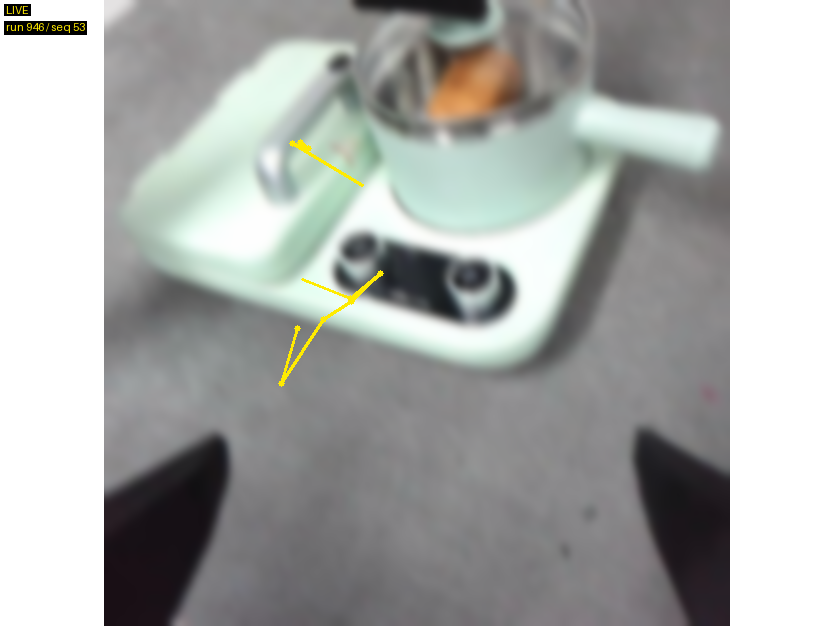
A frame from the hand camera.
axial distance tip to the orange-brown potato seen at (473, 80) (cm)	30
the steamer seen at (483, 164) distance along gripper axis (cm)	27
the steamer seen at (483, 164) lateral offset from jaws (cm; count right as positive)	3
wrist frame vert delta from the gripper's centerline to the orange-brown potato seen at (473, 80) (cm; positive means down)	-7
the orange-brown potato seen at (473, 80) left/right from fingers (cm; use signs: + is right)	3
